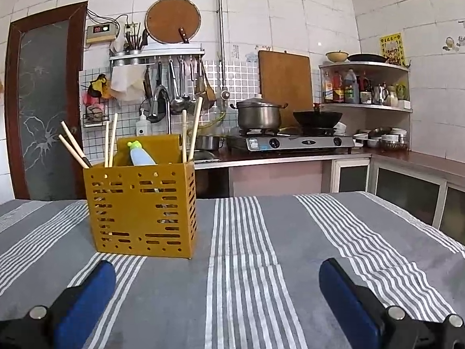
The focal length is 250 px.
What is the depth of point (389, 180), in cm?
118.1
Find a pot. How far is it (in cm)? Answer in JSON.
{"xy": [256, 112], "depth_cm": 125.5}
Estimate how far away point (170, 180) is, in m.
0.311
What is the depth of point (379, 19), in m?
1.400
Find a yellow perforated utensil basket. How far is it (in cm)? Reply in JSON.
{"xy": [142, 209], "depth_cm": 32.0}
